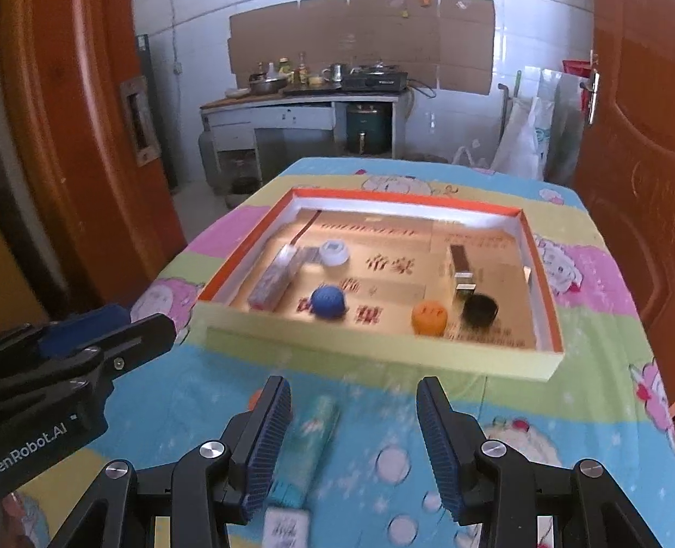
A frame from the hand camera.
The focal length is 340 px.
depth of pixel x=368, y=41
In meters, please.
about 1.739 m
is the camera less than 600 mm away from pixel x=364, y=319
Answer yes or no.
yes
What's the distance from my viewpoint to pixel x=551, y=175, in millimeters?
about 1410 mm
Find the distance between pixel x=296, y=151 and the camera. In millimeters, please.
about 2079 mm
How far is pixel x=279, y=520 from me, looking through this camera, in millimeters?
about 149 mm
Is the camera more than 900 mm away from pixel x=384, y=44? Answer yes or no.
yes
